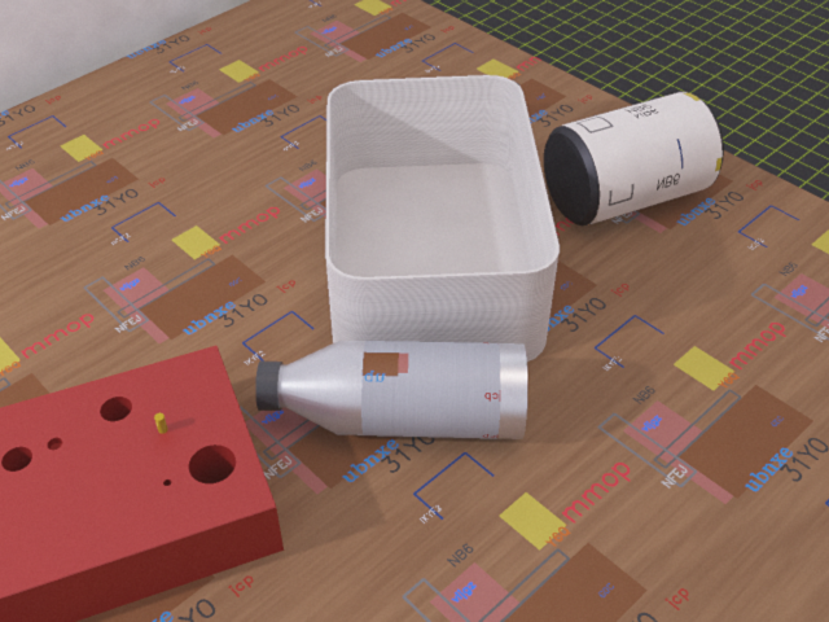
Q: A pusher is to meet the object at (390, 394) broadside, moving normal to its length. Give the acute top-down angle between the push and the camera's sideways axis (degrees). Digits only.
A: 89
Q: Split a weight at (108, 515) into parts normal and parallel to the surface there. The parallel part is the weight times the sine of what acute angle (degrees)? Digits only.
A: 0
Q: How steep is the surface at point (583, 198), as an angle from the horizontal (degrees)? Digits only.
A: 90
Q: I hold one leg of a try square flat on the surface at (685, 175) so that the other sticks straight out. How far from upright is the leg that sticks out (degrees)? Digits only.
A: 85
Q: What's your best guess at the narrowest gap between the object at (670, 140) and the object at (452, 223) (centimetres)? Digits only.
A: 1.7
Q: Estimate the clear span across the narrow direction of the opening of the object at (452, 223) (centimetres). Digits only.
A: 13.8
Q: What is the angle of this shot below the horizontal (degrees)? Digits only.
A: 46
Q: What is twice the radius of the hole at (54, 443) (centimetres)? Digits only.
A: 0.9
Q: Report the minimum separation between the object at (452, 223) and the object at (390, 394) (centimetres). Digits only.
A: 1.1
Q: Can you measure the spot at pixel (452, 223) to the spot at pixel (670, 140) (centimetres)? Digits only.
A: 16.4
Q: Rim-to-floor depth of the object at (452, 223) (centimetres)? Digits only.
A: 7.9
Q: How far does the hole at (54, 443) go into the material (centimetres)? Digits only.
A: 0.5
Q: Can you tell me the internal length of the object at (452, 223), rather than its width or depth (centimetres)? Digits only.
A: 20.9
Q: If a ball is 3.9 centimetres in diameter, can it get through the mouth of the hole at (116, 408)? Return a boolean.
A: False
